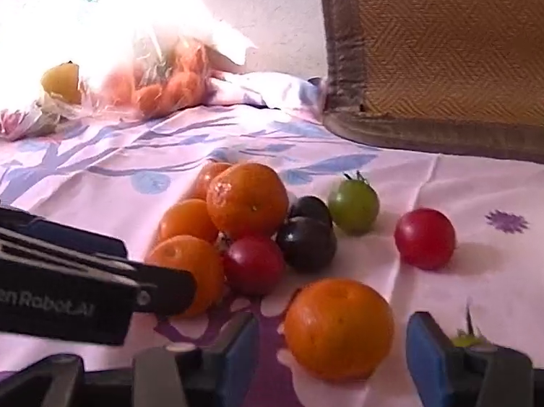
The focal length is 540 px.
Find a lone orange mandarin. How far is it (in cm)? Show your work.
Position in the image: (339, 328)
Opposite edges: (284, 315), (391, 345)
Span in the image = √((391 − 284)² + (345 − 315)²) = 111 px
Real span ≈ 4.2 cm
Depth = focal length × real span / span in the image = 540 × 4.2 / 111 = 20.4 cm
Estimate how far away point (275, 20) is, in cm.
51.5
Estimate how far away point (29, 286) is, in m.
0.118
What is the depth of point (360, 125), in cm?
44.5
